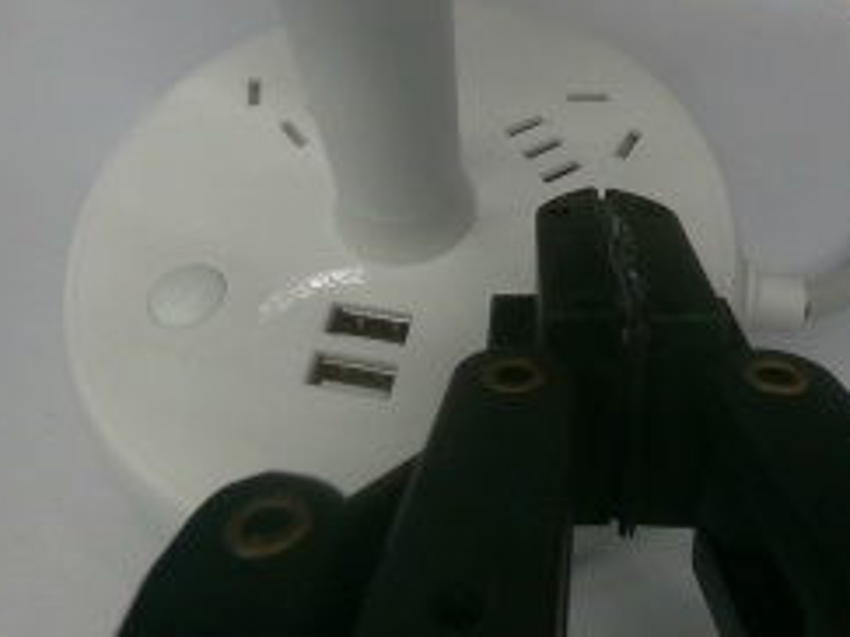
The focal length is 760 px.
Question: Looking at this photo, what's the depth of the stem @ (351, 8)?
Answer: 9 cm from the camera.

Question: How far is the round button @ (183, 299) from me, looking through this camera?
Answer: Roughly 12 cm from the viewpoint.

Question: Between the round button @ (183, 299) and the stem @ (351, 8), what's the distance?
Answer: Around 6 cm.

